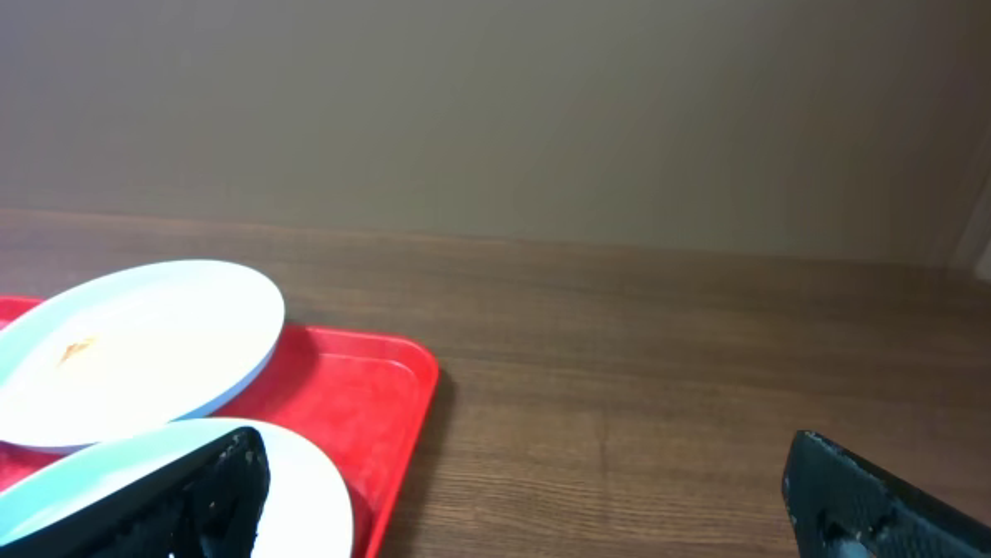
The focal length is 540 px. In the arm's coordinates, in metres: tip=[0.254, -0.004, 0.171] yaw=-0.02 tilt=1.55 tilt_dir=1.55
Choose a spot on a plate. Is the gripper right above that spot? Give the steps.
Plate: at (138, 349)
Going straight down, the gripper lands: below the picture
Error right in the picture ~ -0.272 m
Error up in the picture ~ 0.247 m
Picture right, in the arm's axes = (cos(yaw), sin(yaw)) = (cos(-0.02), sin(-0.02)) = (1.000, -0.020)
Picture up, in the arm's axes = (-sin(yaw), cos(yaw)) = (0.020, 1.000)
Move = error right * picture right + error up * picture up = -0.272 * (1.000, -0.020) + 0.247 * (0.020, 1.000) = (-0.267, 0.252) m
New position = tip + move = (0.254, -0.004) + (-0.267, 0.252) = (-0.013, 0.248) m
Distance to move = sqrt((-0.267)**2 + 0.252**2) = 0.367 m
Lined up (within 0.02 m)? 0.367 >= 0.02, so no
